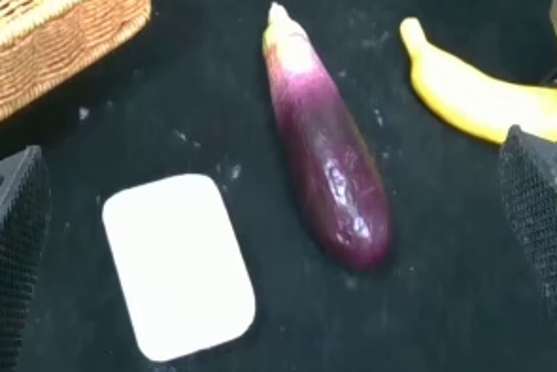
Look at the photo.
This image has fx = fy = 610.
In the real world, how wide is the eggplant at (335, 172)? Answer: 4.1cm
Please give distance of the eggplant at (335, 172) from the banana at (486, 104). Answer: 11.8cm
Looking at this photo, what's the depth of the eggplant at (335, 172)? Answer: 31.6cm
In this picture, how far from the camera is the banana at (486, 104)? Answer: 36.4cm
